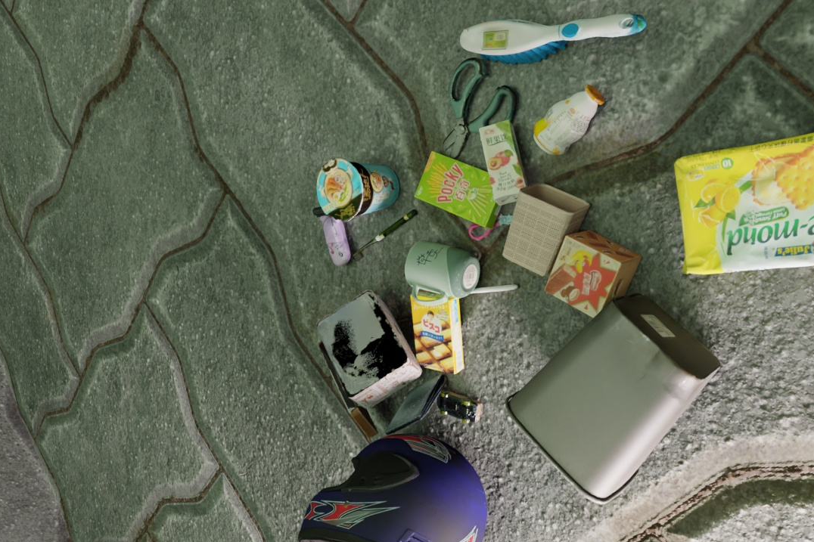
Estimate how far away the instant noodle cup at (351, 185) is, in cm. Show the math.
Edge pixels: (316, 188), (400, 188)
Actual size ≈ 15.0 cm
Size in pixels = 400 - 316 = 84 px
Focal length ≈ 690 px
Distance from the camera = focal length * actual size / size in pixels = 690 * 15.0 / 84 = 123.2 cm
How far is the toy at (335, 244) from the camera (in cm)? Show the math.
Edge pixels: (328, 215), (340, 266)
Actual size ≈ 10.2 cm
Size in pixels = sqrt((340 - 328)^2 + (266 - 215)^2) = 52 px
Distance from the camera = focal length * actual size / size in pixels = 690 * 10.2 / 52 = 135.3 cm
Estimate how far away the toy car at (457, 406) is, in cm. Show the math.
Edge pixels: (437, 398), (481, 414)
Actual size ≈ 8.3 cm
Size in pixels = sqrt((481 - 437)^2 + (414 - 398)^2) = 47 px
Distance from the camera = focal length * actual size / size in pixels = 690 * 8.3 / 47 = 121.9 cm
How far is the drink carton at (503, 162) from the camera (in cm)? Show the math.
Edge pixels: (494, 123), (513, 202)
Actual size ≈ 12.7 cm
Size in pixels = sqrt((513 - 494)^2 + (202 - 123)^2) = 81 px
Distance from the camera = focal length * actual size / size in pixels = 690 * 12.7 / 81 = 108.2 cm
